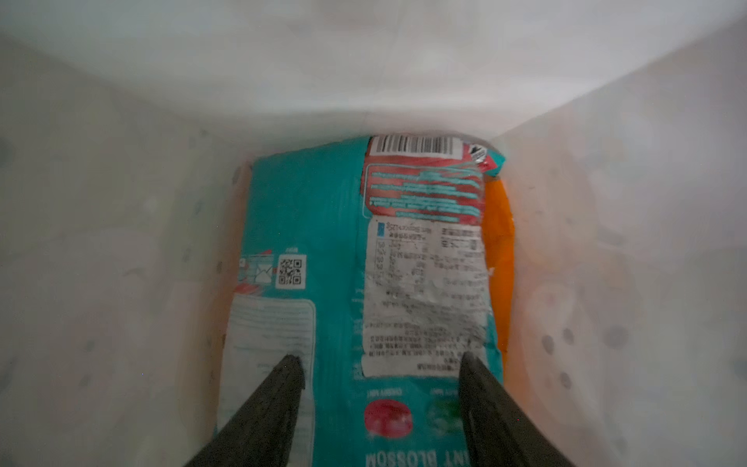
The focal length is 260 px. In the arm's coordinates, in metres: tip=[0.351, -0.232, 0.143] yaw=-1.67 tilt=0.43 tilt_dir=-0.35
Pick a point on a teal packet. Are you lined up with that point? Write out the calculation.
Teal packet: at (362, 292)
Going straight down, the gripper lands at: (375, 373)
Offset right in the picture ≈ -0.005 m
Offset up in the picture ≈ 0.028 m
Picture right, in the arm's axes = (cos(yaw), sin(yaw)) = (cos(-1.67), sin(-1.67)) = (-0.099, -0.995)
Picture up, in the arm's axes = (-sin(yaw), cos(yaw)) = (0.995, -0.099)
Move = offset right × picture right + offset up × picture up = -0.005 × (-0.099, -0.995) + 0.028 × (0.995, -0.099) = (0.028, 0.002) m
Target = tip + move = (0.351, -0.232) + (0.028, 0.002) = (0.379, -0.230) m
Distance to move = √(0.028² + 0.002²) = 0.028 m
Lined up (within 0.02 m)? 0.028 ≥ 0.02, so no
